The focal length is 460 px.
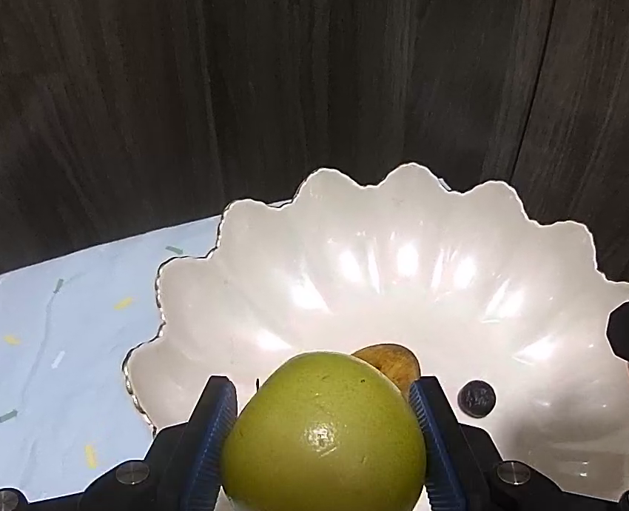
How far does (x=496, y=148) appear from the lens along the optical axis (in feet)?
1.264

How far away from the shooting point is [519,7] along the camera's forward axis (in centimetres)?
29.5

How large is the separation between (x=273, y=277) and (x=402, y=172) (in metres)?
0.112

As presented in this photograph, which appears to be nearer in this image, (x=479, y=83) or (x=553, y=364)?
(x=553, y=364)

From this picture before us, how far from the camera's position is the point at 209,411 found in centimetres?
9.7

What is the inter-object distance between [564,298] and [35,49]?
478 millimetres

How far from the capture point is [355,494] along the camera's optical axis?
81 millimetres

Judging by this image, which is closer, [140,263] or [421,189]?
[421,189]

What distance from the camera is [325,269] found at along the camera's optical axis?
0.298 meters

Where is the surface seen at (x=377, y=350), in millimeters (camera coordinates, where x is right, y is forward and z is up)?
(33, 236, -50)

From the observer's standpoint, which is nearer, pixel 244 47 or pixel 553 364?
pixel 553 364

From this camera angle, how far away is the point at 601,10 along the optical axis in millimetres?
256

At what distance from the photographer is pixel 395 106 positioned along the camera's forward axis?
1.385ft

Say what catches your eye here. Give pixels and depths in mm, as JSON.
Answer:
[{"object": "white scalloped bowl", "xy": [402, 249], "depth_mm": 306}, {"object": "green apple", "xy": [324, 453], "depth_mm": 82}]

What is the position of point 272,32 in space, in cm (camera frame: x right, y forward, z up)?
(-4.5, 44.8, 24.0)

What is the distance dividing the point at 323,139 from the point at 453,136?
0.508ft

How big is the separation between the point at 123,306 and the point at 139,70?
0.288 m

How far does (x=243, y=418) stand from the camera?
0.302ft
